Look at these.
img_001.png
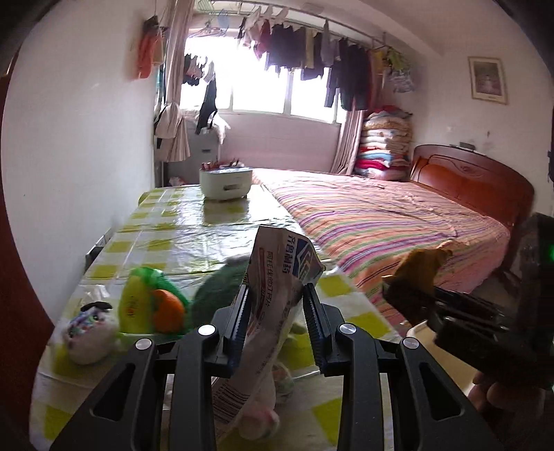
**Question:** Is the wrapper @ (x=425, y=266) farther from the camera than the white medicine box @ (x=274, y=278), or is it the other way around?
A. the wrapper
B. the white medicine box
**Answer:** A

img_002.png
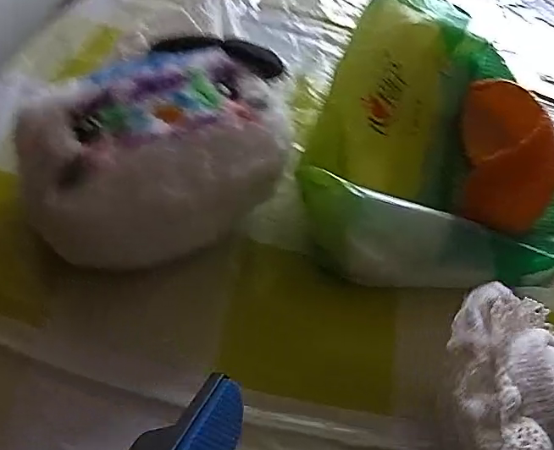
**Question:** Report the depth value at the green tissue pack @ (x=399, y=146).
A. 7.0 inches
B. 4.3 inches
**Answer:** A

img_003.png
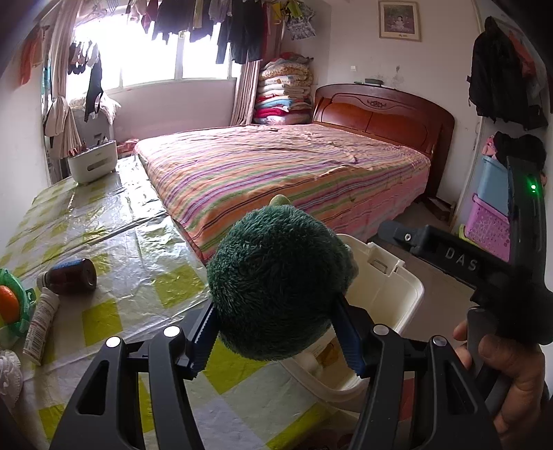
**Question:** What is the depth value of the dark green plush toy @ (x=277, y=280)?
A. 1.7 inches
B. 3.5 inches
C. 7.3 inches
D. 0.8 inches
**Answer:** B

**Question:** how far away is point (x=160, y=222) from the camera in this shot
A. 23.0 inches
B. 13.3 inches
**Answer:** B

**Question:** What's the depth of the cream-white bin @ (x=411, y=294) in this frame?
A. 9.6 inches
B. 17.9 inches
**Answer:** A

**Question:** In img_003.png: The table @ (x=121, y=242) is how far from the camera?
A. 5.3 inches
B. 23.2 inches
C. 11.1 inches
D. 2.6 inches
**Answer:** C

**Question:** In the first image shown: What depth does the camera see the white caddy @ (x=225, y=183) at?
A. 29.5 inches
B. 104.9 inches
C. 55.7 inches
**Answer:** A

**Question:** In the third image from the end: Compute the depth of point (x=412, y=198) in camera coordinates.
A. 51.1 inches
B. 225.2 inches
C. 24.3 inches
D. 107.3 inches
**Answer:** A

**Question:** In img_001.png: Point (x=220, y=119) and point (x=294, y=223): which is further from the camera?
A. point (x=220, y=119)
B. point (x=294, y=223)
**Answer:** A

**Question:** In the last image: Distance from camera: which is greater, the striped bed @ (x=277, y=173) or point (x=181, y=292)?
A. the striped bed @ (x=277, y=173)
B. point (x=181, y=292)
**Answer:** A

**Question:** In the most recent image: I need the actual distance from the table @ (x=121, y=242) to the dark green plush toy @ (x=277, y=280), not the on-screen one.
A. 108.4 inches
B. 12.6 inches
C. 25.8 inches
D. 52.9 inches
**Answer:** B

